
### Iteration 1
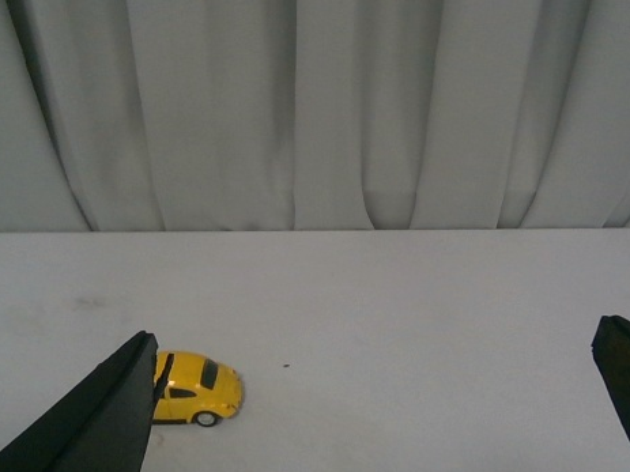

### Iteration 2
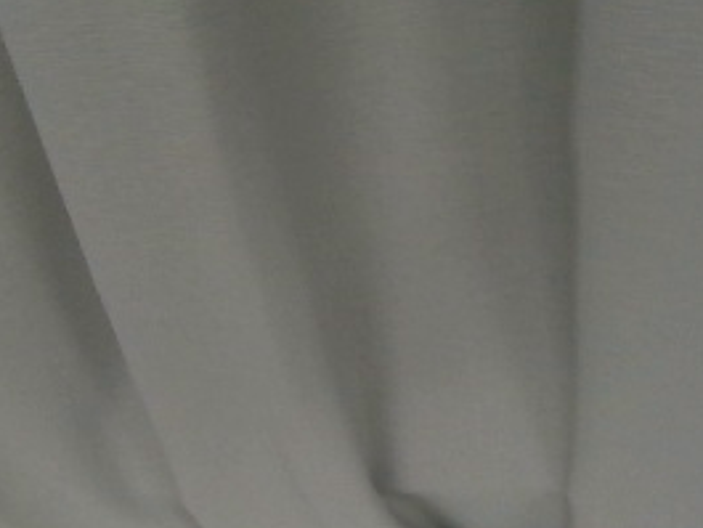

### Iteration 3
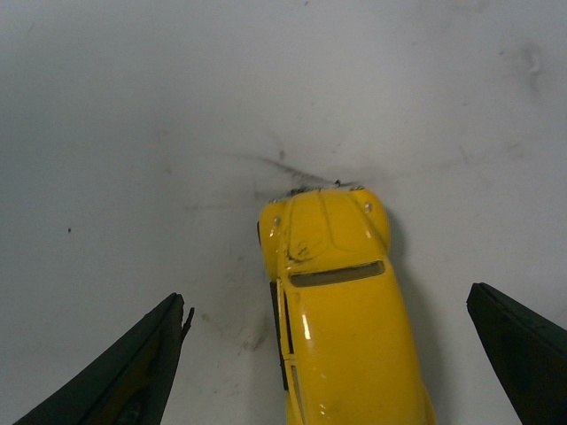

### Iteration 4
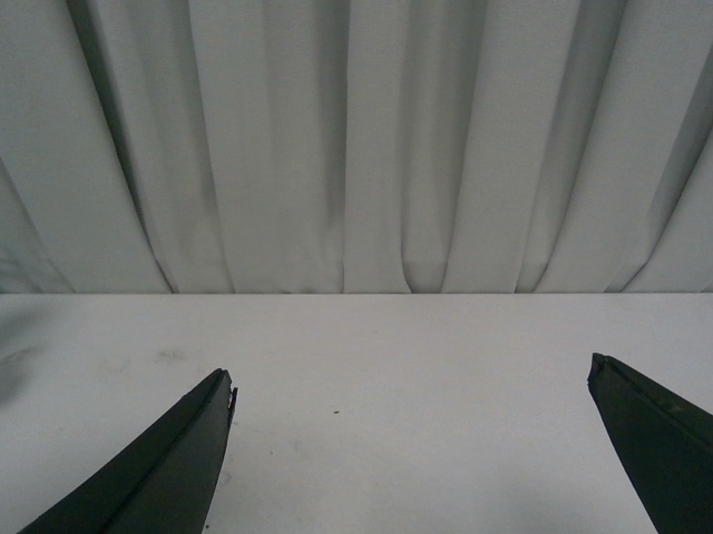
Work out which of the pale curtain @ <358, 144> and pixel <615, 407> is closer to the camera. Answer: pixel <615, 407>
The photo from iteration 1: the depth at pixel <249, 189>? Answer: about 54.8 cm
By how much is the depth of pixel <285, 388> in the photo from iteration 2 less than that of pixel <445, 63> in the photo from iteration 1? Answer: 15.3 cm
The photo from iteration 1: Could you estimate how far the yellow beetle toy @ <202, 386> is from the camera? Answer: about 36.1 cm
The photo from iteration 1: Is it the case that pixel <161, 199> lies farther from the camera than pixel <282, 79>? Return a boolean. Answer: true
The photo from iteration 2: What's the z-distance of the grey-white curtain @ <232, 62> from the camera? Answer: about 23.0 cm
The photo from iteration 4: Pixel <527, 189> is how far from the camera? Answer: about 47.0 cm
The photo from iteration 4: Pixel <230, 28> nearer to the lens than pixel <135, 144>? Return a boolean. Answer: true
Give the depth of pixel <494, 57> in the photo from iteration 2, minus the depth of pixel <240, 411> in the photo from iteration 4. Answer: -16.6 cm
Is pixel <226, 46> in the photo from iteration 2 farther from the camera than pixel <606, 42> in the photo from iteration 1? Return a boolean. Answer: false
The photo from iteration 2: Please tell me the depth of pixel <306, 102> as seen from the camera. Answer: about 25.2 cm
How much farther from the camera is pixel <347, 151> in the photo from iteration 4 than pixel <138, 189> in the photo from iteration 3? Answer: 29.7 cm
